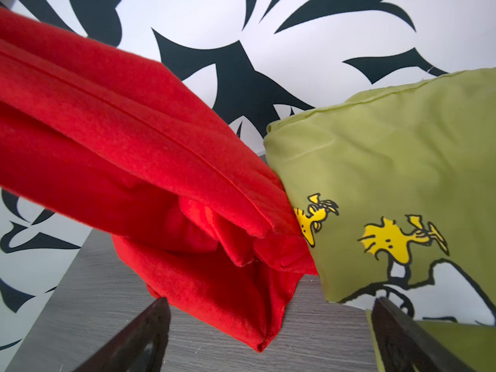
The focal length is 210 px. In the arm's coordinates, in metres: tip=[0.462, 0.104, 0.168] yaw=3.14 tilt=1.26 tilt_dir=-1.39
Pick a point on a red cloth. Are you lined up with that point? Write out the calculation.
Red cloth: at (117, 145)
Where the gripper would land if it went straight down: (352, 350)
Error right in the image ≈ -0.051 m
Error up in the image ≈ 0.064 m
Image right, in the arm's axes = (cos(yaw), sin(yaw)) = (cos(3.14), sin(3.14)) = (-1.000, 0.002)
Image up, in the arm's axes = (-sin(yaw), cos(yaw)) = (-0.002, -1.000)
Move = error right × image right + error up × image up = -0.051 × (-1.000, 0.002) + 0.064 × (-0.002, -1.000) = (0.051, -0.064) m
Goal = tip + move = (0.462, 0.104) + (0.051, -0.064) = (0.513, 0.040) m
Length of the move = √(0.051² + (-0.064)²) = 0.082 m
Lined up (within 0.02 m)? 0.082 ≥ 0.02, so no
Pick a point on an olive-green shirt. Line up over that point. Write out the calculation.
Olive-green shirt: at (440, 161)
Where the gripper would land if it went straight down: (352, 350)
Error right in the image ≈ 0.123 m
Error up in the image ≈ 0.114 m
Image right, in the arm's axes = (cos(yaw), sin(yaw)) = (cos(3.14), sin(3.14)) = (-1.000, 0.002)
Image up, in the arm's axes = (-sin(yaw), cos(yaw)) = (-0.002, -1.000)
Move = error right × image right + error up × image up = 0.123 × (-1.000, 0.002) + 0.114 × (-0.002, -1.000) = (-0.123, -0.114) m
Goal = tip + move = (0.462, 0.104) + (-0.123, -0.114) = (0.339, -0.010) m
Length of the move = √((-0.123)² + (-0.114)²) = 0.168 m
Lined up already (within 0.02 m)? 0.168 ≥ 0.02, so no
